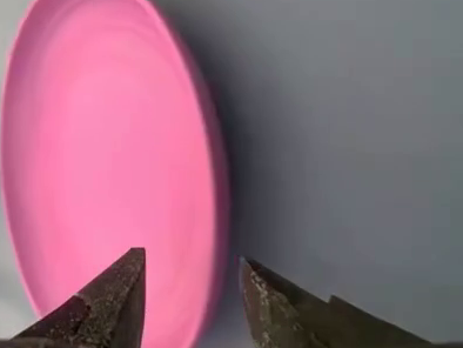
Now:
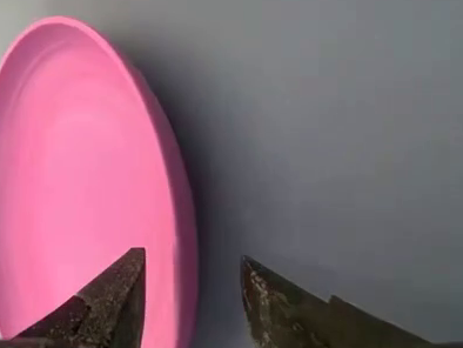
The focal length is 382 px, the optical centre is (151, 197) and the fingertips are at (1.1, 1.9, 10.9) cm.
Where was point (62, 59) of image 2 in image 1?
[85, 15]
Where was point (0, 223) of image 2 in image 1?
[24, 188]
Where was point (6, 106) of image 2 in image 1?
[28, 66]
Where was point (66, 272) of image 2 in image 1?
[94, 241]
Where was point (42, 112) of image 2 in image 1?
[64, 72]
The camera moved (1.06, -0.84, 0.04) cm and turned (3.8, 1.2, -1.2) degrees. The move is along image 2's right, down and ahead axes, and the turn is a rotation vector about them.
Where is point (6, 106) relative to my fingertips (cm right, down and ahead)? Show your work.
Same point in image 1: (28, 66)
Lens distortion: small
With the camera's turn undone = (28, 66) rotated by (-3.8, -1.2, 1.2) degrees = (24, 90)
Shift in x = 24 - 6 = 18 px
Pixels from centre = 24 - 151 = -127 px
Depth = (focal length · move right - pixels from centre · move ahead) / shift = (382 · 1.06 - (-127) · 0.04) / 18 = (404.92 - (-5.08)) / 18 = 410 / 18 = 22.8 cm
Right of the camera = (x - centre x) · depth / focal length = (6 - 151) · 22.8 / 382 = -8.7 cm
Down from the camera = (y - centre y) · depth / focal length = (106 - 197) · 22.8 / 382 = -5.4 cm
Offset = (right, down, depth) - fingertips = (-8.7, -5.4, 22.8) - (1.1, 1.9, 10.9) = (-9.8, -7.3, 11.9) cm
Between the fingers? no
